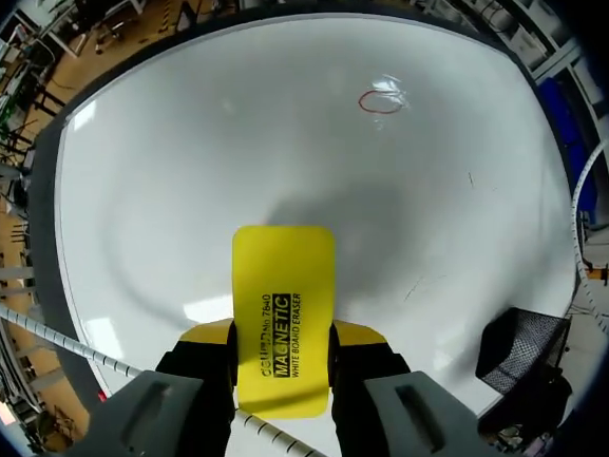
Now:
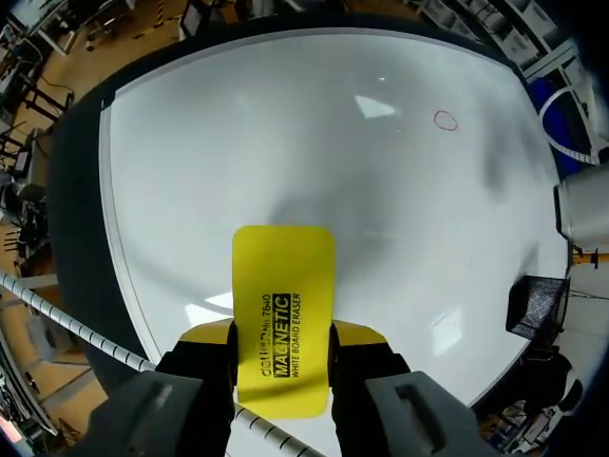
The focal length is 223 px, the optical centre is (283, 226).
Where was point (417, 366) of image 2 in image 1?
hidden
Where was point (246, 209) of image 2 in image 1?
[128, 215]
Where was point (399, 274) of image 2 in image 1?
hidden
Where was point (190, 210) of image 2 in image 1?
[97, 215]
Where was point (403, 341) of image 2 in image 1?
hidden
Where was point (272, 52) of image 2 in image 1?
[182, 60]
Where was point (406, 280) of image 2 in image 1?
hidden
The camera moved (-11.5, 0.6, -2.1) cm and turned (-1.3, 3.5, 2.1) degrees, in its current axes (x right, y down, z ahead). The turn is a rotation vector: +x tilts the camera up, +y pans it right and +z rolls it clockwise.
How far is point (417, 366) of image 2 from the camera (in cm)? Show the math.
Same point in image 1: hidden, so can't triangulate
Depth ~ 16.8 cm
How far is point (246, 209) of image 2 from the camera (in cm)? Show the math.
Same point in image 1: (128, 215)
Lens distortion: too large to triangulate
Depth ~ 17.2 cm
